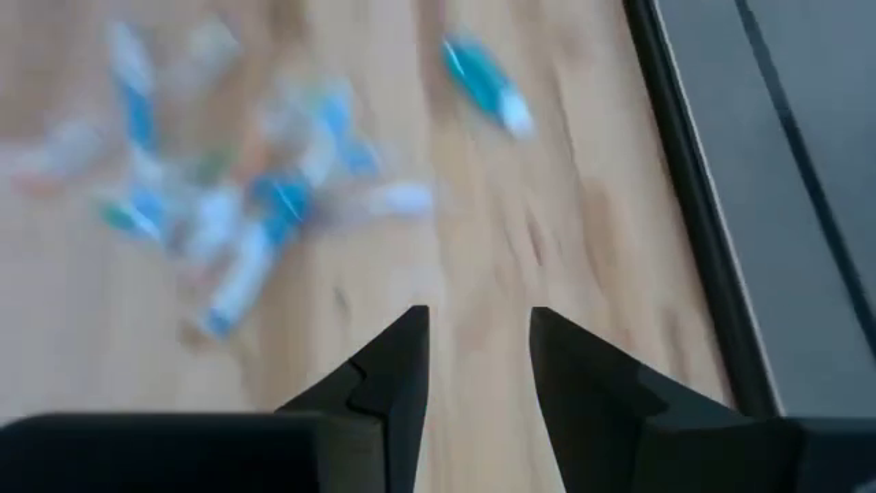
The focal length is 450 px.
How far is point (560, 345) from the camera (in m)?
0.083
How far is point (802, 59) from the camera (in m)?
1.880
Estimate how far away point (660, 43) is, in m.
0.438
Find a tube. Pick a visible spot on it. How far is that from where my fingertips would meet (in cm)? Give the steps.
Where the fingertips would meet: at (481, 324), depth: about 10.9 cm
Tube: at (485, 84), depth: about 37.7 cm
Forward = object depth - fingertip depth = 37.7 - 10.9 = 26.8 cm
Right of the fingertips: about 2.9 cm
Down from the fingertips: about -15.8 cm
Total distance = sqrt(forward^2 + right^2 + down^2) = sqrt(26.8^2 + 2.9^2 + (-15.8)^2) = 31.2 cm
